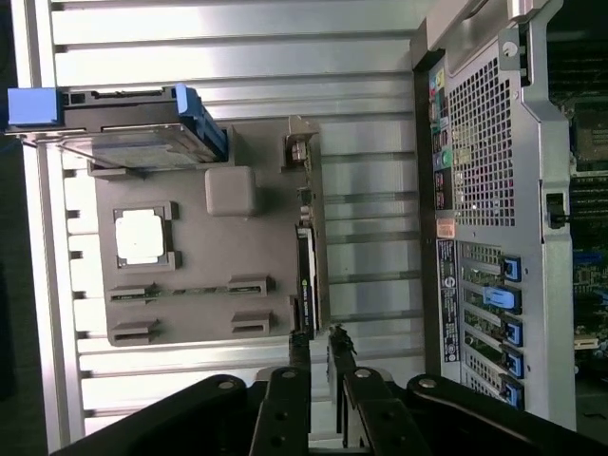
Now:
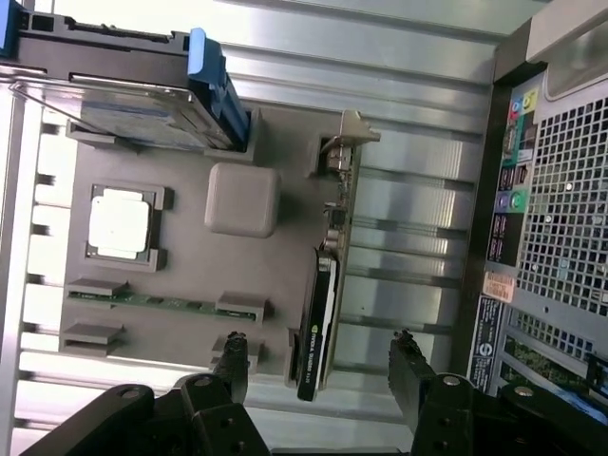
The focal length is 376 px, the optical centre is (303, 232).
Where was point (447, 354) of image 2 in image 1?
[421, 293]
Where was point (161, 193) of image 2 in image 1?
[168, 206]
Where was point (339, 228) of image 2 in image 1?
[308, 203]
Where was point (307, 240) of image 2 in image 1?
[289, 222]
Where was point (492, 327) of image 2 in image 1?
[451, 263]
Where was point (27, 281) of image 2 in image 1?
[73, 298]
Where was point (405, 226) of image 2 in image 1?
[367, 197]
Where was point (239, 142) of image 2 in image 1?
[221, 154]
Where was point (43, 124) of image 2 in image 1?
[64, 171]
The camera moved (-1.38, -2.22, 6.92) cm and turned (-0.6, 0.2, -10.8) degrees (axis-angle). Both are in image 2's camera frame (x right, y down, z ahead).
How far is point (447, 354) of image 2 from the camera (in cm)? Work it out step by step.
Match in image 1: (421, 293)
Lens distortion: small
Without the rotation = (421, 293) rotated by (0.6, -0.2, 10.8) degrees = (406, 310)
Disparity in y = 310 - 354 = -44 px
Pixels from centre = 310 - 232 = 78 px
Depth = (focal length · move down - pixels from centre · move ahead) / disparity = (376 · (-2.22) - 78 · 6.92) / (-44) = (-834.72 - 539.76) / (-44) = -1374.48 / (-44) = 31.2 cm
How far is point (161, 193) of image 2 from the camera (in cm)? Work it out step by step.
Match in image 1: (168, 206)
Lens distortion: small
Without the rotation = (168, 206) rotated by (0.6, -0.2, 10.8) degrees = (174, 177)
Disparity in y = 177 - 193 = -16 px
Pixels from centre = 177 - 232 = -55 px
Depth = (focal length · move down - pixels from centre · move ahead) / disparity = (376 · (-2.22) - (-55) · 6.92) / (-16) = (-834.72 - (-380.6)) / (-16) = -454.12 / (-16) = 28.4 cm
